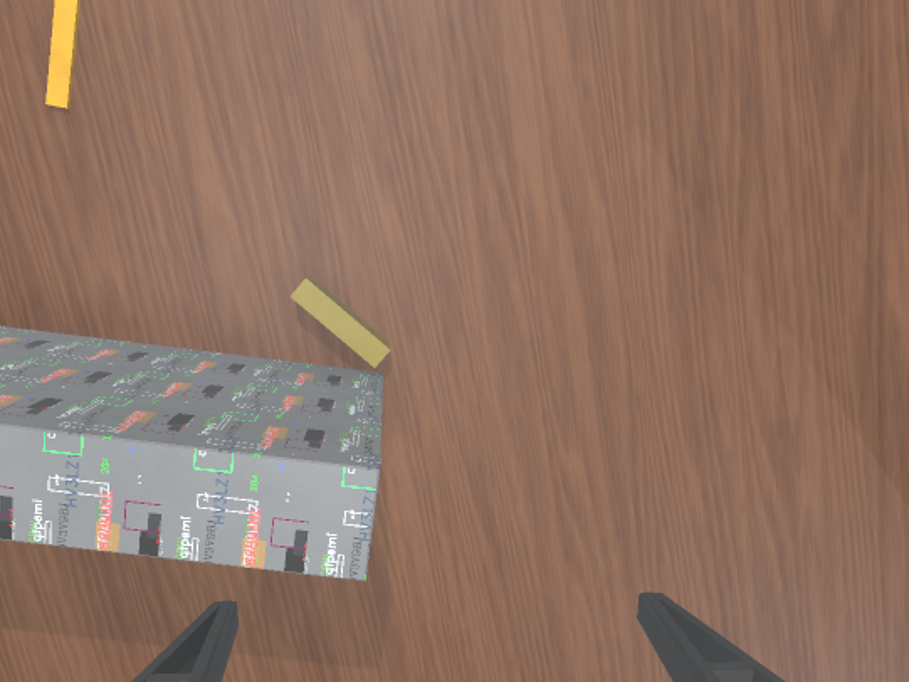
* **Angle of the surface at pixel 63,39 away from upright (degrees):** 90 deg
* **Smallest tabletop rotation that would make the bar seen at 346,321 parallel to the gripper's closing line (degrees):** 42 deg
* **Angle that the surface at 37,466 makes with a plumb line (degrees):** 90 deg
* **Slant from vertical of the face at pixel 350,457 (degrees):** 1 deg
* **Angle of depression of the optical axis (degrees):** 79 deg
